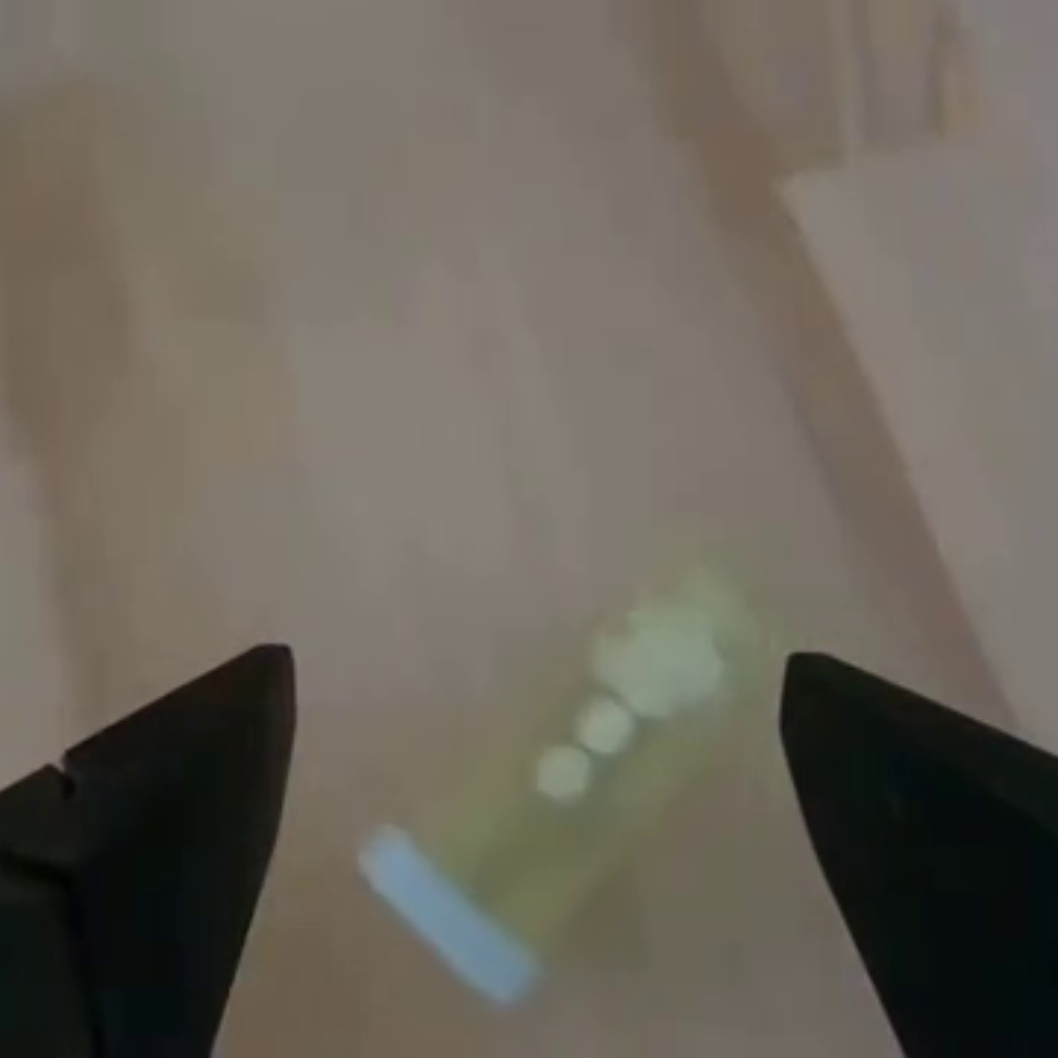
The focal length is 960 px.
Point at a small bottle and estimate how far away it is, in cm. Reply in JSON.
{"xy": [486, 871], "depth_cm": 13.9}
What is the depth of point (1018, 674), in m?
0.146
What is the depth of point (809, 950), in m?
0.136
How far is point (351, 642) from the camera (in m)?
0.149
